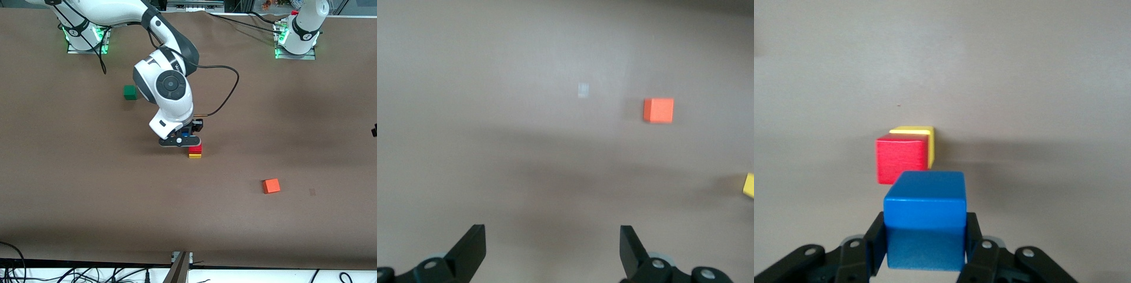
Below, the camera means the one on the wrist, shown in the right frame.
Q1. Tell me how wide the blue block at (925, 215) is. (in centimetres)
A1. It measures about 4.9 cm.

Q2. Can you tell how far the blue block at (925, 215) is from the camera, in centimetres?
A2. Somewhere near 13.4 cm.

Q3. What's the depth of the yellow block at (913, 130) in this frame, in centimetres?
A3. I'd estimate 28.6 cm.

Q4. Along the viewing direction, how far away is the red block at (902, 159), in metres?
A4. Close to 0.236 m.

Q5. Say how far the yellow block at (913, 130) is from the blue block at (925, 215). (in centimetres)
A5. Somewhere around 16.5 cm.

